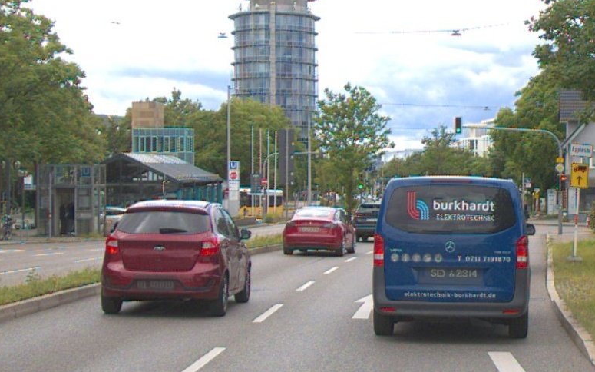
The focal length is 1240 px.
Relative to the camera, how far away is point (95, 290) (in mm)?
20149

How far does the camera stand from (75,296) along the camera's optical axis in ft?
62.2

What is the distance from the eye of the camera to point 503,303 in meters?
13.7

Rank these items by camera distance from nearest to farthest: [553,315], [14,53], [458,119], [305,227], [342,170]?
[553,315], [305,227], [14,53], [342,170], [458,119]

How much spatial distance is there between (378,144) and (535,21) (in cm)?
3478

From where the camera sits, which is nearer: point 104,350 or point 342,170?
point 104,350

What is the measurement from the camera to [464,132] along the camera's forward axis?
70.2 meters

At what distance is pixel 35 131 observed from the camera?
219 ft

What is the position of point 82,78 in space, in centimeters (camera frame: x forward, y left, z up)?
(7384, 1241, 591)

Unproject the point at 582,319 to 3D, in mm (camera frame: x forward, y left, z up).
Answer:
(15579, -3640, -1622)

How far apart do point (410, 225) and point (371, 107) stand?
51.6m

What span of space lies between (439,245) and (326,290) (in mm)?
9149

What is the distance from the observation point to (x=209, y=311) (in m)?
16.4

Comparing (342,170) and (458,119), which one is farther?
(458,119)

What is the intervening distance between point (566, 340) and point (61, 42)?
53.4 m

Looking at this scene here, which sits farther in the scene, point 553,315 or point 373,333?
point 553,315

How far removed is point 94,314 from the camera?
17346 mm

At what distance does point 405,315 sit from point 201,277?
3389 mm

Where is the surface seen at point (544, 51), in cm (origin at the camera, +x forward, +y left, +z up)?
(3070, -620, 322)

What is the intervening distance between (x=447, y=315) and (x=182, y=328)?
12.1ft

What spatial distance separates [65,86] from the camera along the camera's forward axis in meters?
68.0

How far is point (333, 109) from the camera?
65.7 metres

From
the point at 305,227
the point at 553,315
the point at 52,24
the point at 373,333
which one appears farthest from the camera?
the point at 52,24
